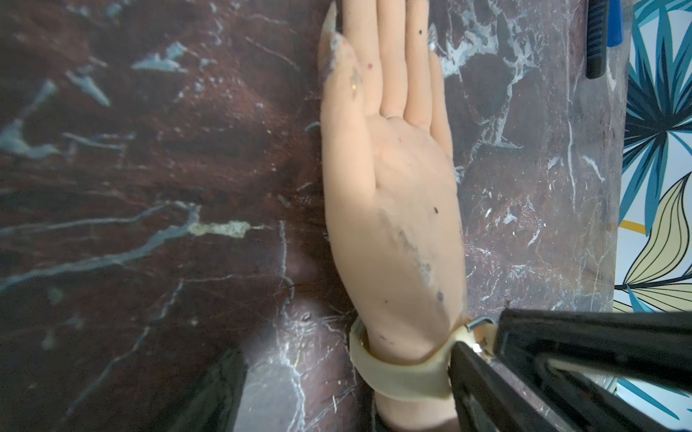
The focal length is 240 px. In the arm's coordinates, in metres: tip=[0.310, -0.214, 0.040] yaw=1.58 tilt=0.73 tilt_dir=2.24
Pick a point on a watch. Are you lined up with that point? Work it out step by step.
Watch: pixel (400, 378)
Where the gripper would land if it went straight down: (314, 326)
Offset right in the picture ≈ 0.019 m
Offset up in the picture ≈ -0.010 m
Picture right, in the arm's axes = (cos(yaw), sin(yaw)) = (cos(1.58), sin(1.58)) = (-0.009, 1.000)
Picture up, in the arm's axes = (-sin(yaw), cos(yaw)) = (-1.000, -0.009)
Move = offset right * picture right + offset up * picture up = 0.019 * (-0.009, 1.000) + (-0.010) * (-1.000, -0.009) = (0.010, 0.019) m
New position = tip + move = (0.310, -0.214) + (0.010, 0.019) = (0.320, -0.195) m
Distance to move = sqrt(0.010^2 + 0.019^2) = 0.021 m
Lined up (within 0.02 m)? 0.021 >= 0.02, so no
